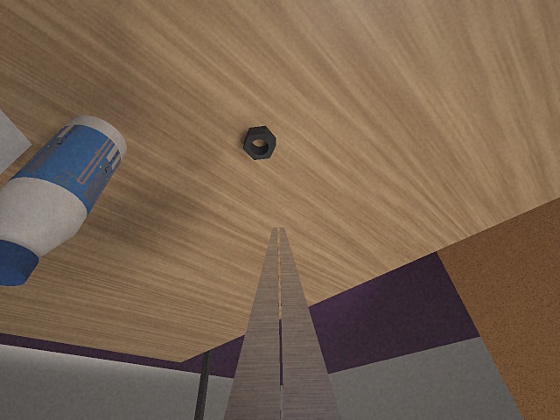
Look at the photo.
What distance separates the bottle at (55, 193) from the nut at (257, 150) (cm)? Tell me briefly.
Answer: Roughly 15.1cm.
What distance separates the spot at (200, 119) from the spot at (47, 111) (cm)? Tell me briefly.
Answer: Roughly 12.4cm.
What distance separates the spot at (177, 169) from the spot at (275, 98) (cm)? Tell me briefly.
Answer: Roughly 12.2cm.
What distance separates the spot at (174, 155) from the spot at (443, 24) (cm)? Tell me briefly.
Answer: Roughly 23.7cm.
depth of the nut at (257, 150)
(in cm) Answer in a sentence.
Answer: It's about 24.5cm away.
